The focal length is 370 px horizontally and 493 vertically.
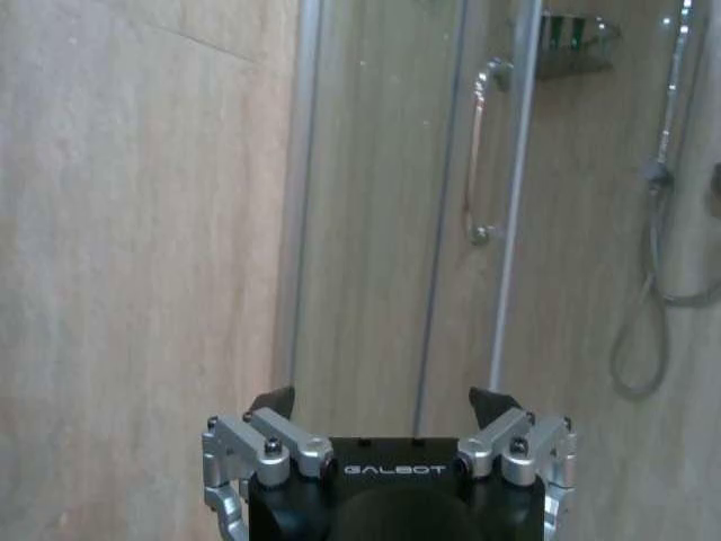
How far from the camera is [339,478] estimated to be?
12.3 centimetres

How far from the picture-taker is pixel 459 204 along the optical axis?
429 millimetres

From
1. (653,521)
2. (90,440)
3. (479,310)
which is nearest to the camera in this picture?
(479,310)

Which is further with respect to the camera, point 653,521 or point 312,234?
point 653,521

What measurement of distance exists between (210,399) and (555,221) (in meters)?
0.979

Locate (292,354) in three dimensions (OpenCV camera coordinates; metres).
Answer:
(-0.144, 0.122, 0.759)

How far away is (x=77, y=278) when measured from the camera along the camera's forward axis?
565 mm

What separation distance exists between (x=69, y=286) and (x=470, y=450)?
0.654m

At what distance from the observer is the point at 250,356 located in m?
0.748

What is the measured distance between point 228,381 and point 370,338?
0.335 metres

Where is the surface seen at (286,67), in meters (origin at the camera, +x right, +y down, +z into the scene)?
(-0.146, -0.303, 0.708)

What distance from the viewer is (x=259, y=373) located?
2.511 feet

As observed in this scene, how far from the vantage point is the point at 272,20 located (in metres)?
0.680

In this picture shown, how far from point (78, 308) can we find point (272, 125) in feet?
1.299

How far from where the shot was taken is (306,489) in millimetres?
118

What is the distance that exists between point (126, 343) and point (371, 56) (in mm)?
543

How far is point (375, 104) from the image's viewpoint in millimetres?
581

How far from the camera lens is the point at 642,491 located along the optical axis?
854 mm

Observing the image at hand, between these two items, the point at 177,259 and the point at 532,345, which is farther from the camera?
the point at 532,345

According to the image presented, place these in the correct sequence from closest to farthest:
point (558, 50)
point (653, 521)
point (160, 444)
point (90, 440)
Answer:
point (90, 440) → point (160, 444) → point (653, 521) → point (558, 50)

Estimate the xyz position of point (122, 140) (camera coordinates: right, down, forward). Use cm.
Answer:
(-37.6, -15.9, 57.3)

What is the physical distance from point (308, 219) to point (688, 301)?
0.848 metres
